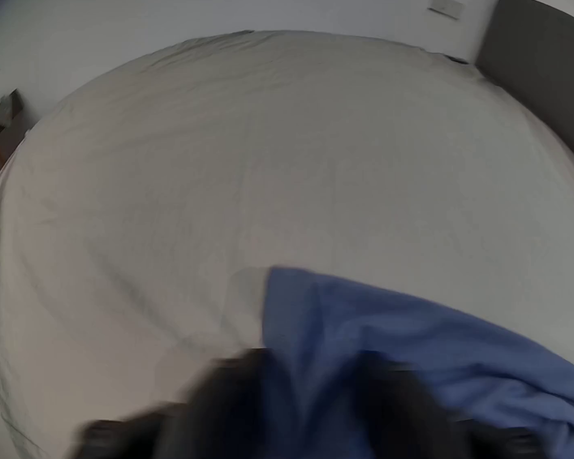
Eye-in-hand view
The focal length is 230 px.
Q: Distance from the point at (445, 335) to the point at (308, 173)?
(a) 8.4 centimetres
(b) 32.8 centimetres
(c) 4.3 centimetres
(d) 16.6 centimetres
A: d
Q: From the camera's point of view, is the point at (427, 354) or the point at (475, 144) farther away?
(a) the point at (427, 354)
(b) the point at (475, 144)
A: b
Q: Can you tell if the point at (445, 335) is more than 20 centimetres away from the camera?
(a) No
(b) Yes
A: a
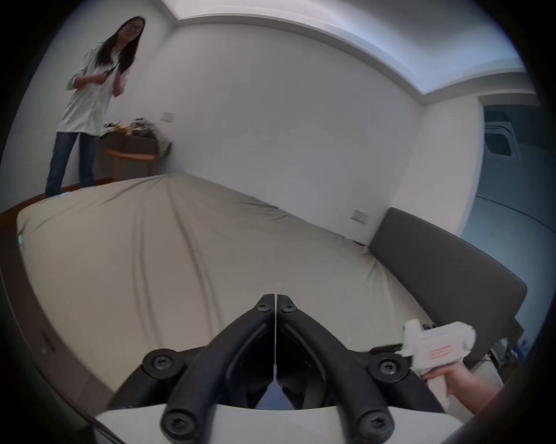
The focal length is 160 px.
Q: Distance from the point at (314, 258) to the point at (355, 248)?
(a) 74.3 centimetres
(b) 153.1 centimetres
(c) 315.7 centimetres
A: a
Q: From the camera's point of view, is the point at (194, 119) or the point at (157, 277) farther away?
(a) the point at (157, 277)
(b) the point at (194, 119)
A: b
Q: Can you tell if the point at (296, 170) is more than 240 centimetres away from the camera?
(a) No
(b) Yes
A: a
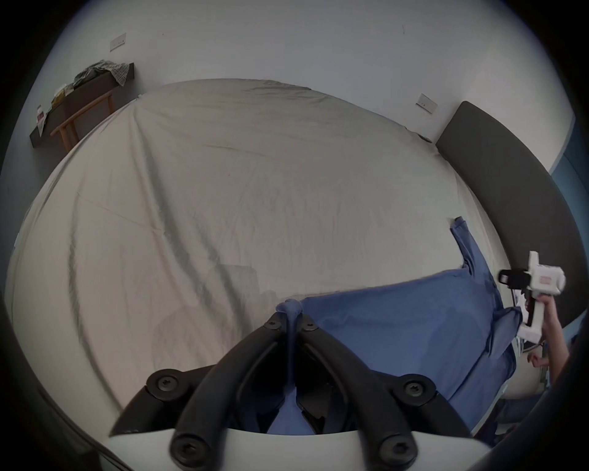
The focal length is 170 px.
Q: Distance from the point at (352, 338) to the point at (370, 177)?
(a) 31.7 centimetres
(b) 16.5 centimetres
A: a
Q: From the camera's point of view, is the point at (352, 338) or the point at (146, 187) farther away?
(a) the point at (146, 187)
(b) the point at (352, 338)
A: a
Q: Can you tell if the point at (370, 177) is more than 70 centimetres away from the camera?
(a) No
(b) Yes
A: a
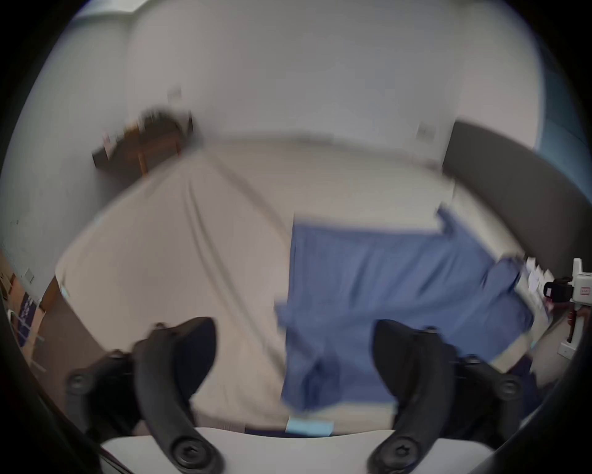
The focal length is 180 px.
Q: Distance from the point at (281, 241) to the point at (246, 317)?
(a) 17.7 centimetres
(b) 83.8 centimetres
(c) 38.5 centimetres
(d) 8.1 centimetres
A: a
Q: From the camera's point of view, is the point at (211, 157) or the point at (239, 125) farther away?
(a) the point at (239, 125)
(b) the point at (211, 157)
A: a
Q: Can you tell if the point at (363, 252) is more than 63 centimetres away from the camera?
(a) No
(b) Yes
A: a
